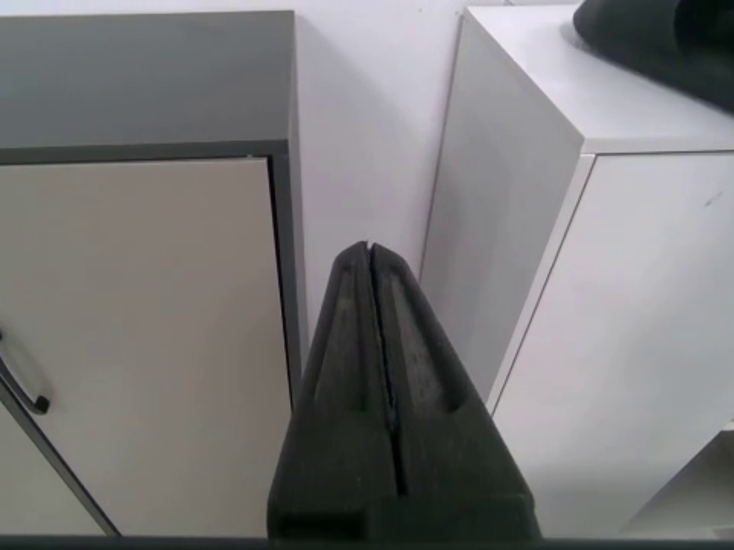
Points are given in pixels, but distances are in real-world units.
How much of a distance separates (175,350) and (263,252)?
108 mm

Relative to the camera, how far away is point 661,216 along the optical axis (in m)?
0.291

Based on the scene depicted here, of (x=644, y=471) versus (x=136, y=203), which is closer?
(x=136, y=203)

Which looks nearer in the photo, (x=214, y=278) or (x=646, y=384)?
(x=214, y=278)

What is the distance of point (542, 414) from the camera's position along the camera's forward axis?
0.419 m

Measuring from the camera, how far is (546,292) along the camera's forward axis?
0.325 metres

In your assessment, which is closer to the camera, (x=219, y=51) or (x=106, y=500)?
(x=219, y=51)

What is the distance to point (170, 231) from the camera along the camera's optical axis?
10.47 inches

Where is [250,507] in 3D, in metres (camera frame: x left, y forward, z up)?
(0.121, 0.507, -0.242)

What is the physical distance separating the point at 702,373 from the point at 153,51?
460 millimetres

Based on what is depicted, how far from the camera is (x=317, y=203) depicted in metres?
0.518

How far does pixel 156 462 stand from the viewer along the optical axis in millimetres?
429

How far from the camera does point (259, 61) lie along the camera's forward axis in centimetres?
31.4

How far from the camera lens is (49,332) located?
0.309 m

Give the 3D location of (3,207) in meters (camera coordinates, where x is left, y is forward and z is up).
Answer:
(0.188, 0.246, 0.035)

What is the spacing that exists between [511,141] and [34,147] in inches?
10.88

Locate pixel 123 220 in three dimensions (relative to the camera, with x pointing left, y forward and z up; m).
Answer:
(0.130, 0.259, 0.029)

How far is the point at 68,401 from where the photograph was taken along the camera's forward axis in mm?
360

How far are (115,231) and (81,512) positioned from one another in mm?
385

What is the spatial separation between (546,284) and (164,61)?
0.280m

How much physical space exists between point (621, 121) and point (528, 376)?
193 mm
